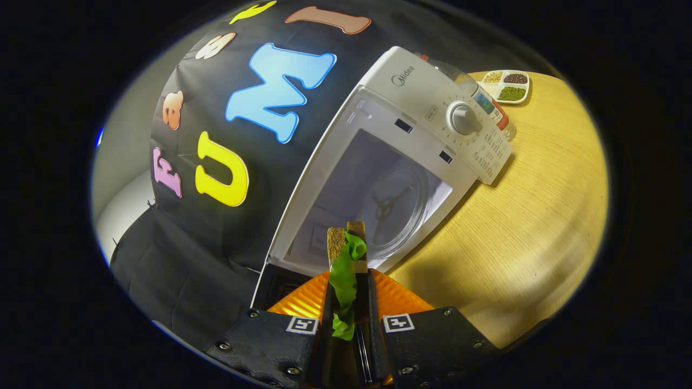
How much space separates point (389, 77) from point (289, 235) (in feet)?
0.81

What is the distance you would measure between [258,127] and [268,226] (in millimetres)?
458

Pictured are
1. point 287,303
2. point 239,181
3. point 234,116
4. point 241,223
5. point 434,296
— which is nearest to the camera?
point 287,303

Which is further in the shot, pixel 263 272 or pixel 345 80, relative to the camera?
pixel 345 80

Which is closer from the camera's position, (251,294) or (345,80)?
(345,80)

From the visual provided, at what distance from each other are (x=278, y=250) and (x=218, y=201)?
62.5 cm

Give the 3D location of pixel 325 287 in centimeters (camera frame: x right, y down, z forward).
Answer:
(-1.7, 6.6, 10.5)

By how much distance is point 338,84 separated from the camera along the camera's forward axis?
39.0cm

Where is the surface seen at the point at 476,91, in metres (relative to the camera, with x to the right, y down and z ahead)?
(0.160, -0.161, 0.137)

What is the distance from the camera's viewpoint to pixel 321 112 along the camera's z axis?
1.455ft

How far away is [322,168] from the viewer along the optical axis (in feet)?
0.62

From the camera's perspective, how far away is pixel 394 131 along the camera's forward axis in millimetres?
169

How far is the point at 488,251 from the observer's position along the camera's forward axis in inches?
6.75

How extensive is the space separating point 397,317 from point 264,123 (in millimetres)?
600

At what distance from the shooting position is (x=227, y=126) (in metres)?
0.46

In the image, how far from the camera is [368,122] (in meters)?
0.16

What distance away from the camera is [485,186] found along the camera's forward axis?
0.706ft

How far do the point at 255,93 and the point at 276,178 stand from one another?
348 mm

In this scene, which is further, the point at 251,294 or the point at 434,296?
the point at 251,294

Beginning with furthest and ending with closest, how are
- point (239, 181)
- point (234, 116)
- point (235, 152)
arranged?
point (239, 181)
point (235, 152)
point (234, 116)

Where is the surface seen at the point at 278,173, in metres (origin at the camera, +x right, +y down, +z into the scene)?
(-0.249, -0.110, 0.565)

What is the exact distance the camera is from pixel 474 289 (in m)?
0.16

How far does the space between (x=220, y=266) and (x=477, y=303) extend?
1110mm
